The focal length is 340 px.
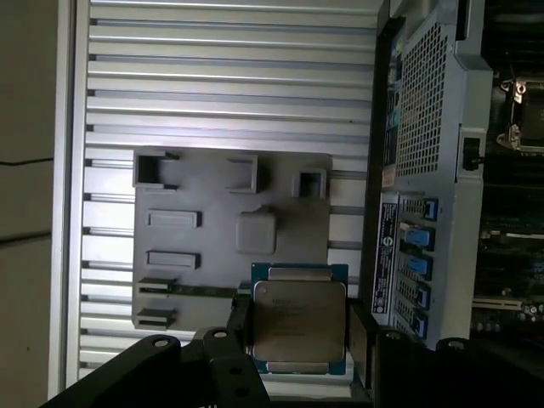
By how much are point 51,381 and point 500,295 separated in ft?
1.691

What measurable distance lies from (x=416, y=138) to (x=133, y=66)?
312mm

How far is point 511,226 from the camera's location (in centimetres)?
35.0

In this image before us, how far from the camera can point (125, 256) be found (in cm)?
38.9

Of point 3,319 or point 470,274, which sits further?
point 3,319

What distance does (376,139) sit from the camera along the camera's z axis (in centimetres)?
35.3

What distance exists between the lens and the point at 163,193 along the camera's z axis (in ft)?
1.233

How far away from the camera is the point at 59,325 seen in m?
0.393

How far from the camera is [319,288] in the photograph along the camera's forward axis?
0.510ft

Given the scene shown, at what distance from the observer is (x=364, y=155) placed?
0.373 metres

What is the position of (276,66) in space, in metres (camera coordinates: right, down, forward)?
(0.004, -0.157, 0.372)

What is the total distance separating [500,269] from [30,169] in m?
1.457

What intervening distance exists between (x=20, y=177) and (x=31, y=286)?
41.7 centimetres

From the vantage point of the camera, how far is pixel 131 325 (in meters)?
0.393

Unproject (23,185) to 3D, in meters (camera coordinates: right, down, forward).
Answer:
(-0.929, -0.083, 1.237)

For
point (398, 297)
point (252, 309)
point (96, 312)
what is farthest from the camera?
point (96, 312)

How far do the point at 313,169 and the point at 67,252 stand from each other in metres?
0.303

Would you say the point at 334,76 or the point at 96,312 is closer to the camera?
the point at 334,76

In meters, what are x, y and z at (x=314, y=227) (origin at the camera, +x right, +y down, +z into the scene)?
(0.047, 0.021, 0.374)

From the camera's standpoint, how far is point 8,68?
122.0 cm

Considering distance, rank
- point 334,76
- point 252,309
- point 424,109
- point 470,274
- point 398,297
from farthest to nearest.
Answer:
point 334,76 > point 398,297 > point 424,109 > point 470,274 > point 252,309

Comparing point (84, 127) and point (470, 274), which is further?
point (84, 127)

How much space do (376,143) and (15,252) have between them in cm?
142.8
